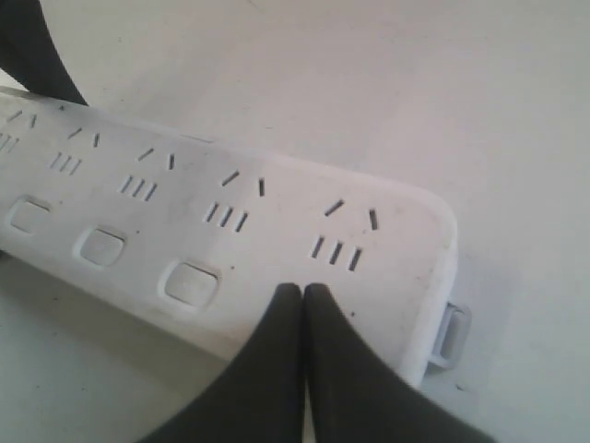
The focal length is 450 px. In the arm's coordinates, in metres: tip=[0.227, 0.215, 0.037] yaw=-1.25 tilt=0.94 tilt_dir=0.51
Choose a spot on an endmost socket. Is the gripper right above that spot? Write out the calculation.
Endmost socket: pixel (346, 242)
Spot straight below the gripper: (314, 355)
Gap right in the picture ≈ 0.016 m
Gap up in the picture ≈ 0.021 m
Picture right, in the arm's axes = (cos(yaw), sin(yaw)) = (cos(-1.25), sin(-1.25)) = (0.315, -0.949)
Picture up, in the arm's axes = (-sin(yaw), cos(yaw)) = (0.949, 0.315)
Move = gap right * picture right + gap up * picture up = 0.016 * (0.315, -0.949) + 0.021 * (0.949, 0.315) = (0.025, -0.009) m
Goal = tip + move = (0.227, 0.215) + (0.025, -0.009) = (0.252, 0.206) m
Distance to move = sqrt(0.025^2 + (-0.009)^2) = 0.027 m
Lined up (within 0.02 m)? 0.027 >= 0.02, so no
